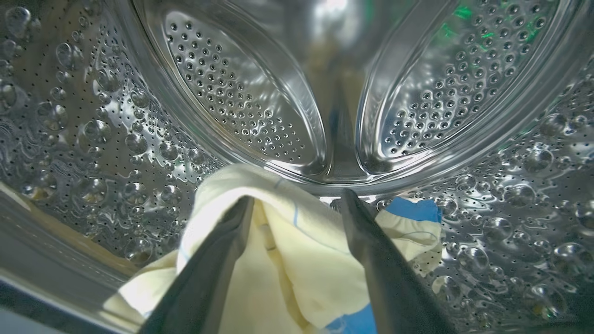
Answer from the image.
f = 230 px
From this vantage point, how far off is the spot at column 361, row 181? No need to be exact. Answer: ~0.37 m
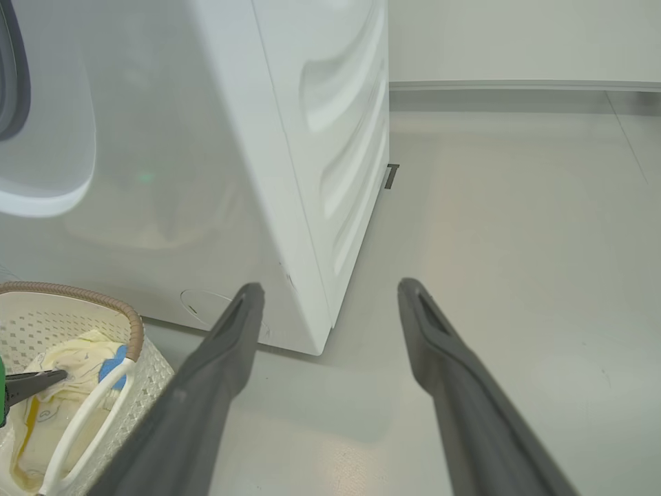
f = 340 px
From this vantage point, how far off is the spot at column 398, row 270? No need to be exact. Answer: ~0.51 m
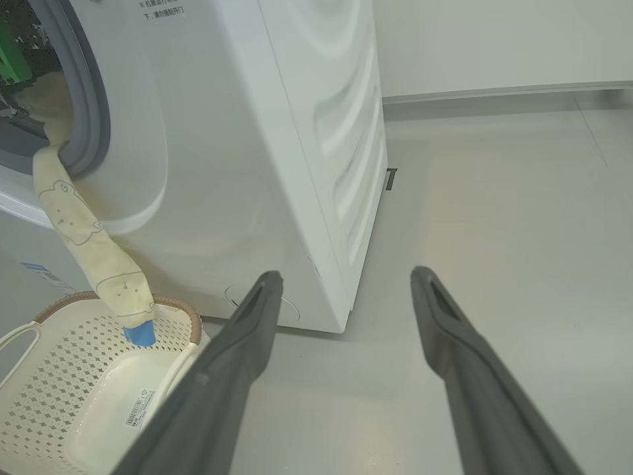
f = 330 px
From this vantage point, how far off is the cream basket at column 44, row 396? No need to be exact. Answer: ~0.49 m
